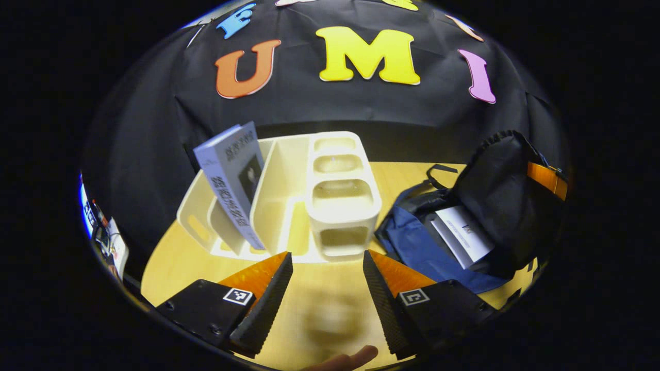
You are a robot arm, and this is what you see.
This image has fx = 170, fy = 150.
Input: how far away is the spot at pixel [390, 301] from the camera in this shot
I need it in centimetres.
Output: The depth is 6.5 cm.
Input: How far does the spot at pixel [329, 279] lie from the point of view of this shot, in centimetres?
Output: It's about 24.2 cm away.
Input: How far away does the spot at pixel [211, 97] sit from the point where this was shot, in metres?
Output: About 0.438 m.
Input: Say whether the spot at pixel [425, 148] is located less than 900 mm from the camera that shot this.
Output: Yes.
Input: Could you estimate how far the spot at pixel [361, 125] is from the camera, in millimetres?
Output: It's roughly 515 mm from the lens.
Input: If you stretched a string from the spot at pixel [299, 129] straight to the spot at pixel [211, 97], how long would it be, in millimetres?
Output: Looks like 440 mm.
